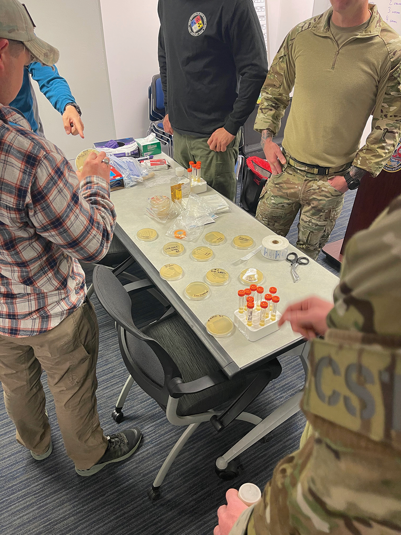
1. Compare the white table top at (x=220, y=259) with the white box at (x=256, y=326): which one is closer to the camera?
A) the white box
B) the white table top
A)
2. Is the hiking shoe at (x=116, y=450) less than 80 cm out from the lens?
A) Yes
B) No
B)
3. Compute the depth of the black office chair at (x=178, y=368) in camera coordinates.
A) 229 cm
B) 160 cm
B)
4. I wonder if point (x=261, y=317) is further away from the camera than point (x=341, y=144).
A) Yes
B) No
B)
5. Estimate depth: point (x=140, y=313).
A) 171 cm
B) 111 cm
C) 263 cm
C)
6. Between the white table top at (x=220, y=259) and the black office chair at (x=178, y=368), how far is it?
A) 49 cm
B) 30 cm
A)
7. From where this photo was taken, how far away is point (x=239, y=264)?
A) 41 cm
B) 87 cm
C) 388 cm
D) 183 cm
D)
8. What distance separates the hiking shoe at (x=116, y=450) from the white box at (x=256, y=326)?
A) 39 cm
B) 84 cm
B)
